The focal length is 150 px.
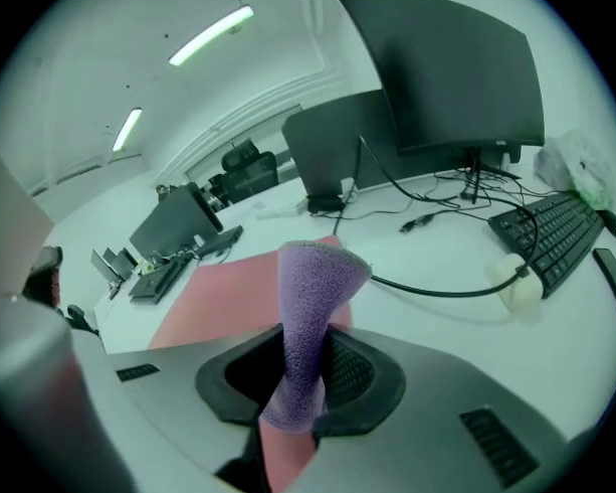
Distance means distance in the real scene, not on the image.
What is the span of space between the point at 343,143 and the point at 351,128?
0.041 m

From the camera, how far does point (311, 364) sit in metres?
0.078

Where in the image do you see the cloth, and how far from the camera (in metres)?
(312, 295), 0.086 metres

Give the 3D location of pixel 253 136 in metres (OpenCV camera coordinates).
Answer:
(-1.191, -2.450, 2.832)

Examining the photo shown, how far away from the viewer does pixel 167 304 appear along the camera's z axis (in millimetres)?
332

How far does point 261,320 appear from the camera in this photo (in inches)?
8.07

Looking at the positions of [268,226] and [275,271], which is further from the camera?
[268,226]

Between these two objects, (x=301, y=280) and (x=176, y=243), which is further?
(x=176, y=243)

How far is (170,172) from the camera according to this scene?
9.357 feet

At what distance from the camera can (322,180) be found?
1.299 feet

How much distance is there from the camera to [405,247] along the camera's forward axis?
216 millimetres

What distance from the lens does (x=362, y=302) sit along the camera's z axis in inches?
6.95

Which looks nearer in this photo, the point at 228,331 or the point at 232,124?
the point at 228,331

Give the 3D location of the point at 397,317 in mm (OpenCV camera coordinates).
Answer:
(99, 78, 146)

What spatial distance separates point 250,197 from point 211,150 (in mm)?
3329

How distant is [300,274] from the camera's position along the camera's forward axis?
0.306 feet

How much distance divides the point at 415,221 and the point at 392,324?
0.637 ft

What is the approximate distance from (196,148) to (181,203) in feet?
11.646
